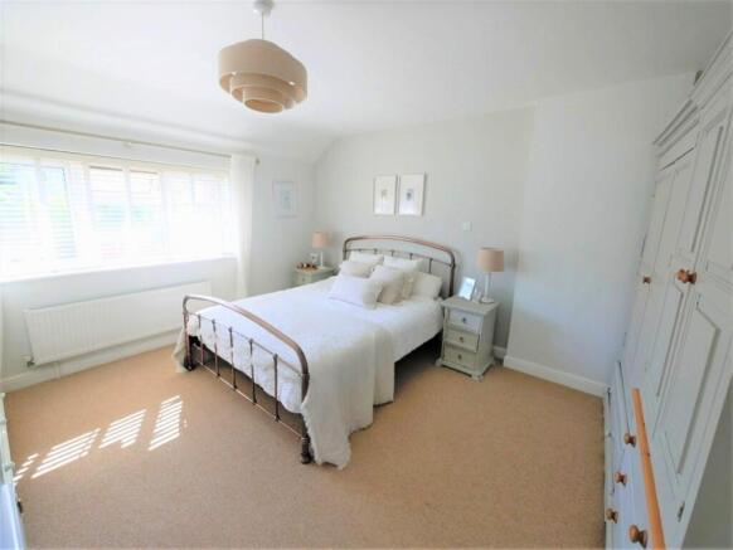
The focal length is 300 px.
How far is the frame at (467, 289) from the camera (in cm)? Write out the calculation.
Opposite edges: (471, 277), (465, 299)
Actual size: about 22.3 cm
Size in pixels = sqrt((471 - 465)^2 + (299 - 277)^2) = 23 px
Distance from the camera = focal length * actual size / size in pixels = 300 * 22.3 / 23 = 290.9 cm
